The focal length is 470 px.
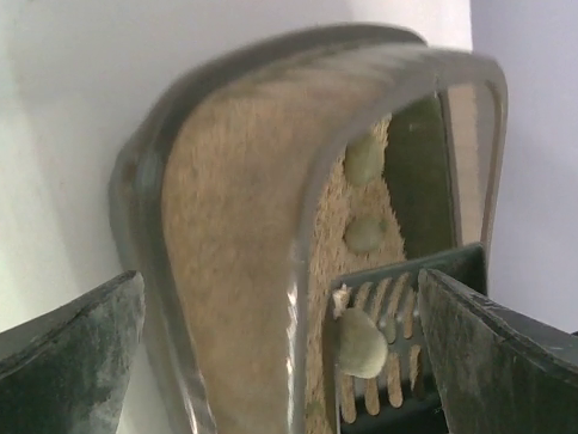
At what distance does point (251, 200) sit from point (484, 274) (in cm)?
15.9

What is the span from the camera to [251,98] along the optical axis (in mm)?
165

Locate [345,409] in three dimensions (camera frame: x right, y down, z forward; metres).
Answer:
(0.031, 0.104, 0.249)

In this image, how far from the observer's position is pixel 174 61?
234 mm

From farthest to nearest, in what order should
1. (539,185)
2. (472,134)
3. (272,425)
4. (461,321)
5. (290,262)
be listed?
(539,185) > (472,134) > (272,425) > (290,262) > (461,321)

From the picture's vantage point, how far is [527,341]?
0.087m

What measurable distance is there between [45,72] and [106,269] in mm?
89

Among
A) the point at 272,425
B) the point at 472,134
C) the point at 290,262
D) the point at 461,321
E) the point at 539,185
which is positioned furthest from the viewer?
the point at 539,185

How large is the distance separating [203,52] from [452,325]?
0.193 metres

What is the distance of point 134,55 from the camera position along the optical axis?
8.52 inches

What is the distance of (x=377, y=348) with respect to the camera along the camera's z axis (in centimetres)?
24.6

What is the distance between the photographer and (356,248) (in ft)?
1.144

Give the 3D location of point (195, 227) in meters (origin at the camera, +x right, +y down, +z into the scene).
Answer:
(-0.033, 0.004, 0.163)

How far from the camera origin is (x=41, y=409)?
0.086m

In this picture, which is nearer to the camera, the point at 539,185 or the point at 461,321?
the point at 461,321

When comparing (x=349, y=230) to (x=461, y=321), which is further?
(x=349, y=230)

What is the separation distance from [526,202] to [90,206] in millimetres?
588

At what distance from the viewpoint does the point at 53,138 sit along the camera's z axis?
0.630ft

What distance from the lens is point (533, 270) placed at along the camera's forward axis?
65.9 centimetres

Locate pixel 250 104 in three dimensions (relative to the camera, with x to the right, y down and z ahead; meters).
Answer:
(-0.014, -0.039, 0.164)

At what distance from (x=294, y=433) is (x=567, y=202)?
564 mm

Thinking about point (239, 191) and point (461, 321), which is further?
point (239, 191)

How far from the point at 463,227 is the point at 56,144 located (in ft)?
0.933
